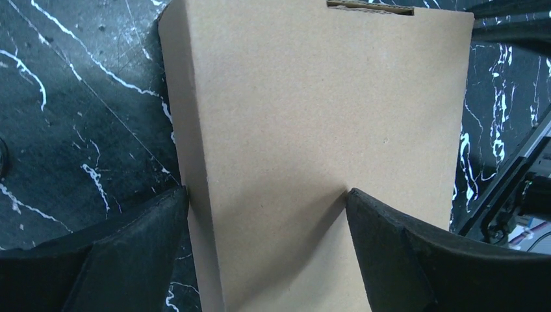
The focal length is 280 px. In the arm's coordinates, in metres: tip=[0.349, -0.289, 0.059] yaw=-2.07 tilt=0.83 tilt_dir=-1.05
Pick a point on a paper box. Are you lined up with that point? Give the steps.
Paper box: at (316, 84)
Spot straight below the gripper: (265, 192)
Error right in the image: about 0.013 m
Error up in the image: about 0.054 m
Image right, in the arm's axes = (cos(yaw), sin(yaw)) = (cos(-2.07), sin(-2.07)) = (-0.479, -0.878)
Image up, in the arm's axes = (-sin(yaw), cos(yaw)) = (0.878, -0.479)
Move = error right * image right + error up * image up = 0.013 * (-0.479, -0.878) + 0.054 * (0.878, -0.479) = (0.041, -0.037) m
Target = tip + move = (0.349, -0.289) + (0.041, -0.037) = (0.390, -0.326) m
Distance to move = sqrt(0.041^2 + (-0.037)^2) = 0.055 m
Lined up (within 0.02 m)? 0.055 >= 0.02, so no
